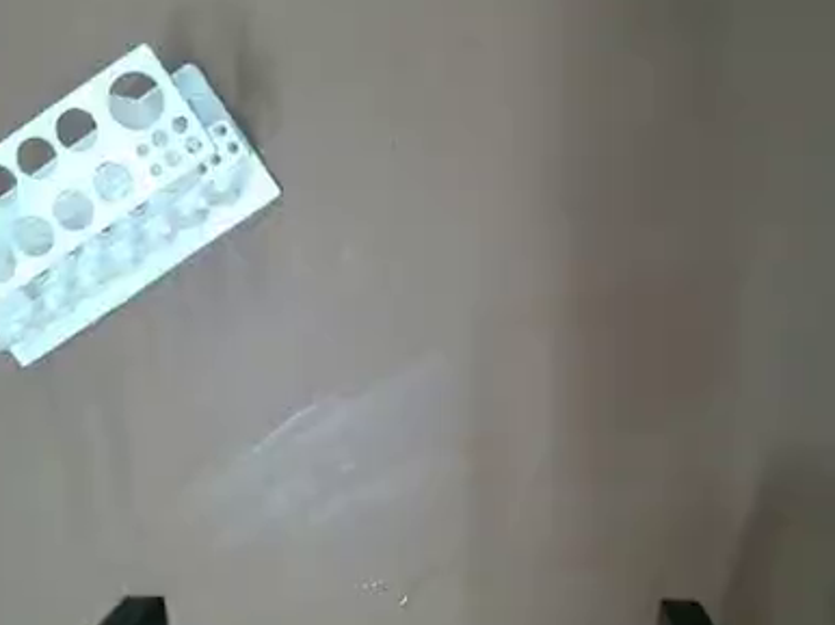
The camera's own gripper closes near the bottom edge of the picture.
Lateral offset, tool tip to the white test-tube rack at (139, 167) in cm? Roughly 17.5 centimetres to the left.
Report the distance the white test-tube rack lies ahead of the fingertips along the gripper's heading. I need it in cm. I'd say 31.7 centimetres.
